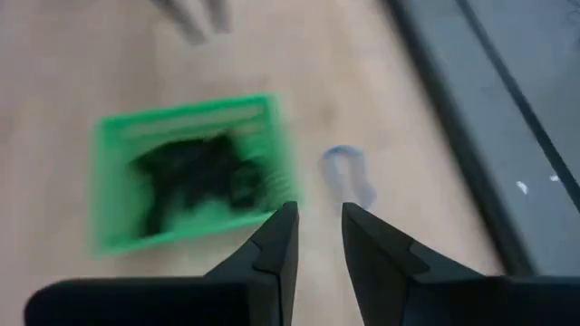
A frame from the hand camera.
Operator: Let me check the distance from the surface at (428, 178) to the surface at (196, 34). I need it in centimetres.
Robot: 31.3 cm.
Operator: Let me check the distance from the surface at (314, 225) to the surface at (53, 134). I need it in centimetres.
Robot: 27.2 cm.
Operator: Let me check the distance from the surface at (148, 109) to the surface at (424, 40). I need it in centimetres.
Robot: 33.5 cm.
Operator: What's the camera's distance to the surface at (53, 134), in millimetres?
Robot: 287 mm.
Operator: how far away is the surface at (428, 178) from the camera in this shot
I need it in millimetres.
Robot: 308 mm.
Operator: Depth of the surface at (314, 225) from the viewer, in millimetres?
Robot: 279 mm.
